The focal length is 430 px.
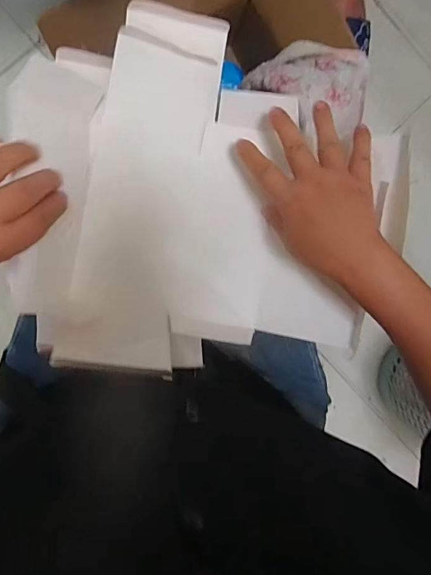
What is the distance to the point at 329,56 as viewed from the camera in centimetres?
61.5

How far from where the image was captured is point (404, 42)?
857 mm

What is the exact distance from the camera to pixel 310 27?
62.6cm

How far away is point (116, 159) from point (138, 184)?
31 mm

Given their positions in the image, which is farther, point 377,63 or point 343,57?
point 377,63

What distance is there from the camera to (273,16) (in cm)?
66.0

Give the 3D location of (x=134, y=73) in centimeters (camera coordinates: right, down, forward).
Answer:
(-7.6, -20.1, 39.6)

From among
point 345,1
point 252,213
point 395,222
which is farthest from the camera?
point 345,1

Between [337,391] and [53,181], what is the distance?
2.501 ft

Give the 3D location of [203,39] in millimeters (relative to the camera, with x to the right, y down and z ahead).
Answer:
(-11, -234, 397)

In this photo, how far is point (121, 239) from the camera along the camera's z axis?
1.372 ft

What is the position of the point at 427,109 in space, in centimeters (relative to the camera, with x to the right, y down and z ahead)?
(45.4, -38.2, 91.2)

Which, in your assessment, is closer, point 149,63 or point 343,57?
point 149,63

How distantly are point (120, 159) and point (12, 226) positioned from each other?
14.5 cm

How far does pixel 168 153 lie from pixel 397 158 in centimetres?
21.7

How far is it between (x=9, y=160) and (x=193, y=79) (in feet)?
0.639

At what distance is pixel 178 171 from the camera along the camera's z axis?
0.427 metres

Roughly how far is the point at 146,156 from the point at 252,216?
121 mm

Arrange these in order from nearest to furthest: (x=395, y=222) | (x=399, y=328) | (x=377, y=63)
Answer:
(x=399, y=328) → (x=395, y=222) → (x=377, y=63)

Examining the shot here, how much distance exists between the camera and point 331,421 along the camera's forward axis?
0.911 metres

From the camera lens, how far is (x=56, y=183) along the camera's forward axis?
0.345 meters

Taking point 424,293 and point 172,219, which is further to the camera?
point 172,219

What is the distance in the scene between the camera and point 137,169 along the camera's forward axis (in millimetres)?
418
